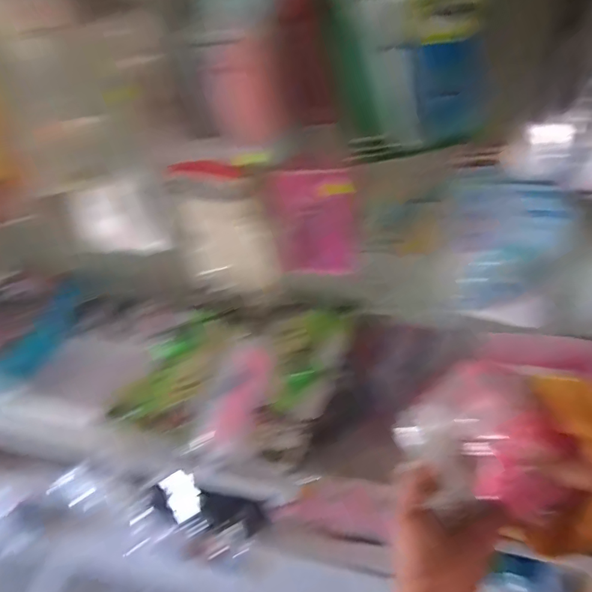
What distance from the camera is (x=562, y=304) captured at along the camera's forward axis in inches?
22.69

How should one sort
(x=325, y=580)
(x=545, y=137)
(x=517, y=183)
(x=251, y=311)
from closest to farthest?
(x=545, y=137)
(x=517, y=183)
(x=251, y=311)
(x=325, y=580)

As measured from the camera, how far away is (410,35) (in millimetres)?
295

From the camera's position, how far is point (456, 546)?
1.096 ft

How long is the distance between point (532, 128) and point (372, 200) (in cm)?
19.9

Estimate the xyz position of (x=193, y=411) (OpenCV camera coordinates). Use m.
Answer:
(-0.134, 0.150, 0.568)

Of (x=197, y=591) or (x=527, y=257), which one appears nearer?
(x=527, y=257)

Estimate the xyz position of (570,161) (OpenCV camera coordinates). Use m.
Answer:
(0.227, -0.111, 0.361)

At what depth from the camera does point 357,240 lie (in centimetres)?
60.7

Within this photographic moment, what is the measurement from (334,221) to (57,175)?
1.226ft

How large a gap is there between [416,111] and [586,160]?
0.145 m

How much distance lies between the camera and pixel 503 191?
0.426m

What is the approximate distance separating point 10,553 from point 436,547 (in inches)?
55.59

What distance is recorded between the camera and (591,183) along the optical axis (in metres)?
0.353

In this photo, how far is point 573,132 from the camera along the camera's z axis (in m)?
0.349

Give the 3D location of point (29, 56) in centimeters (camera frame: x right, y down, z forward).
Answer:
(-32.4, -29.1, 53.1)

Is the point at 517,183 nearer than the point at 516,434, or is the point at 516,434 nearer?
the point at 516,434

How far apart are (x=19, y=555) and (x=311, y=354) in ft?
4.141

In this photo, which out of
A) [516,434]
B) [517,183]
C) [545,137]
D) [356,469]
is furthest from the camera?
[356,469]

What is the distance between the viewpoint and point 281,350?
2.069 feet

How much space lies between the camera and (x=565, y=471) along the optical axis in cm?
30.4

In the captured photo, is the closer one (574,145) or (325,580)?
(574,145)

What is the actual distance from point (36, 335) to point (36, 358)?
0.040 metres
